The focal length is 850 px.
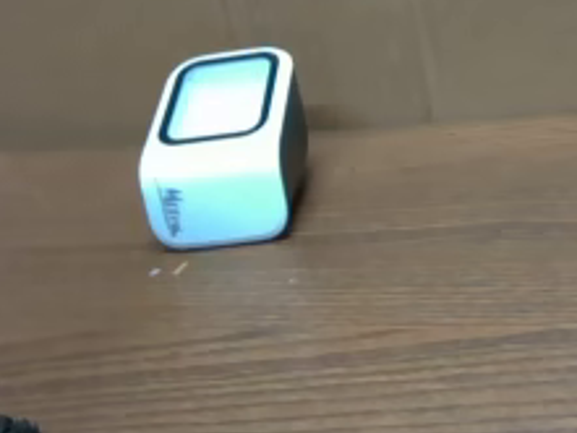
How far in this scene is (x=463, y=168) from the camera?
1.864ft

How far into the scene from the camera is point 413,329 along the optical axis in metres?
0.425

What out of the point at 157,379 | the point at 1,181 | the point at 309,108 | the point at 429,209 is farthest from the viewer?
the point at 1,181

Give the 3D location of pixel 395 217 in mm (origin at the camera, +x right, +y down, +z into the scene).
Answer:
(68, 1, 529)

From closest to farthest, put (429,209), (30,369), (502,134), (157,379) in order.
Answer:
(157,379) < (30,369) < (429,209) < (502,134)

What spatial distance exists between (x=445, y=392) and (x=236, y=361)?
0.114 m

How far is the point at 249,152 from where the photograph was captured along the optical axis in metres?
0.522

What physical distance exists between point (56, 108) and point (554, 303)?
51.7 centimetres

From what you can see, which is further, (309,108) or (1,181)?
(1,181)

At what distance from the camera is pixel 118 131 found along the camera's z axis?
30.32 inches

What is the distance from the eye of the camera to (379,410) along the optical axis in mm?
380

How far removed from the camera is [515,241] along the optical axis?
0.473 meters

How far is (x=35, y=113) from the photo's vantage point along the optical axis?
0.795m

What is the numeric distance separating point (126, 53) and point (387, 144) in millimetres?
240

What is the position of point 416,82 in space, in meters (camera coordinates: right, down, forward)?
(0.099, -0.103, 0.639)

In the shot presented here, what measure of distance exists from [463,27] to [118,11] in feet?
0.928

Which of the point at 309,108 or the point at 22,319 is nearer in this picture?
the point at 22,319

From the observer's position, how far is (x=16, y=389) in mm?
472

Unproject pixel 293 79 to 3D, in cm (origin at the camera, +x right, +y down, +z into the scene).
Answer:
(0.5, -9.1, 56.6)

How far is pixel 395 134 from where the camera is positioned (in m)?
0.644

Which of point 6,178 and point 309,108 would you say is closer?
point 309,108

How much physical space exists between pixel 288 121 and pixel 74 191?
216mm

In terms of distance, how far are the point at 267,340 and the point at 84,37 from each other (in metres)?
0.385
